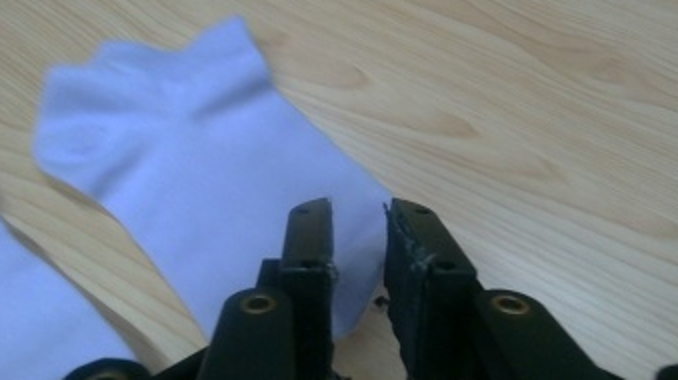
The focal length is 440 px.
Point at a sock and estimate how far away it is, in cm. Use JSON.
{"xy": [173, 135], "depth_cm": 17.3}
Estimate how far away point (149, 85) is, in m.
0.18
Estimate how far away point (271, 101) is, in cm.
18.2
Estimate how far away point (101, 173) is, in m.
0.17
